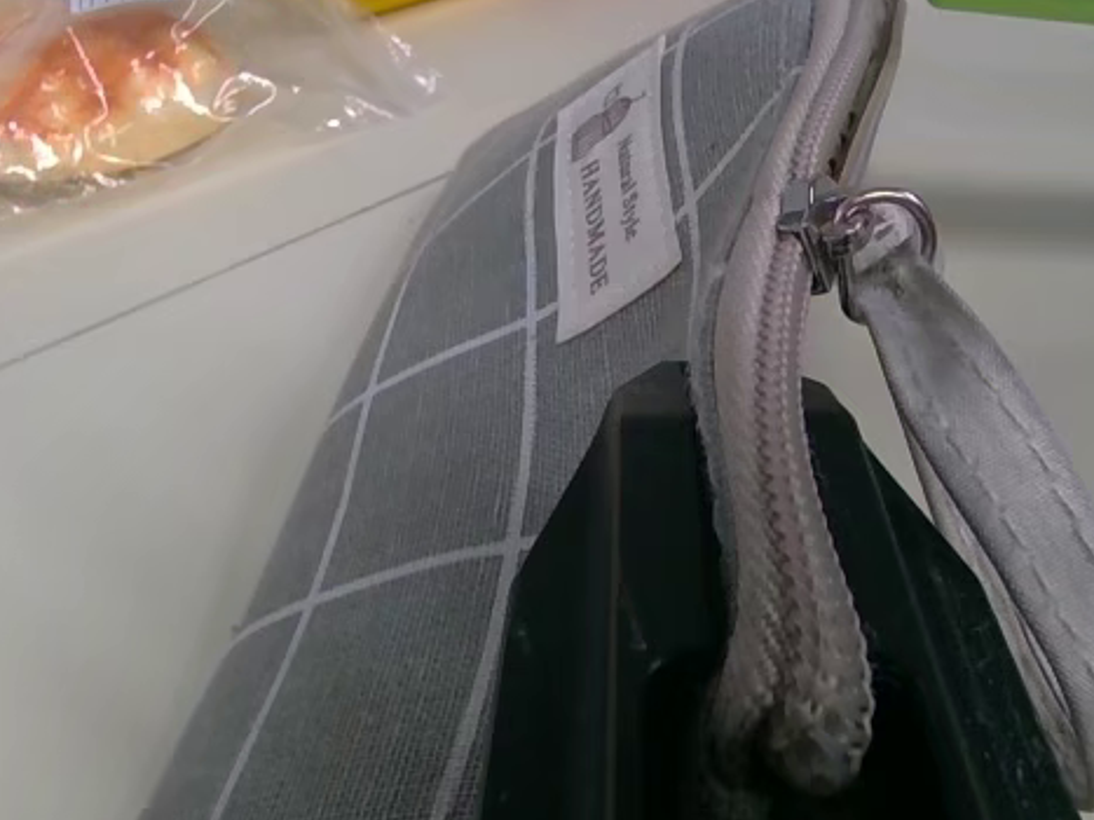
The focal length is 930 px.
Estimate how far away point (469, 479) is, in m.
0.125
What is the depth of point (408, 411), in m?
0.151
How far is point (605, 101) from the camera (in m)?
0.166
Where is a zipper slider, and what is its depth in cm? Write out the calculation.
Position in the image: (835, 221)
Edge pixels: (809, 260), (908, 190)
Apparent size = sqrt((908 - 809)^2 + (260 - 190)^2) = 121 px
True size ≈ 1.2 cm
Distance = focal length * true size / apparent size = 930 * 1.2 / 121 = 9.2 cm
